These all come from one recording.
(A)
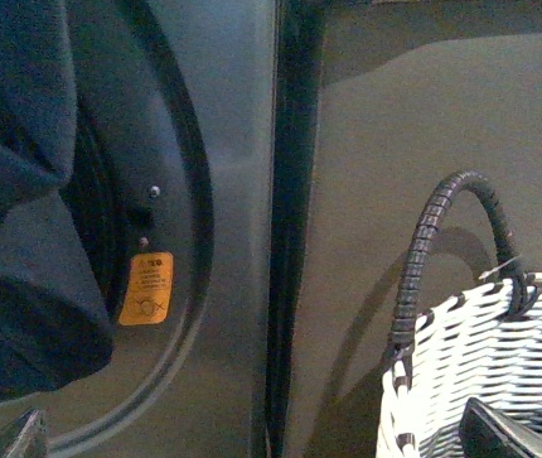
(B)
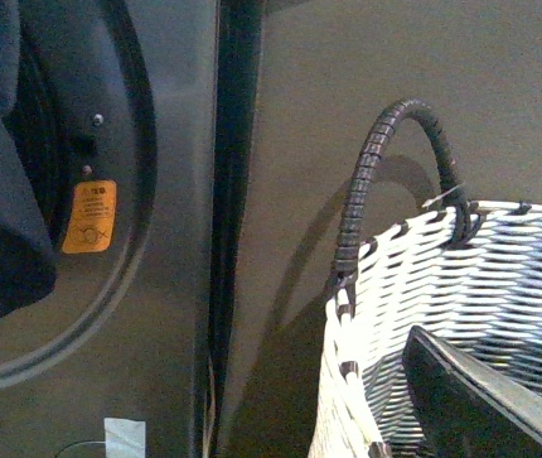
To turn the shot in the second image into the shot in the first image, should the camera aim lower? no
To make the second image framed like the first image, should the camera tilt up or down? up
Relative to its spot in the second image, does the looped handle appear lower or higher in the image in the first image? lower
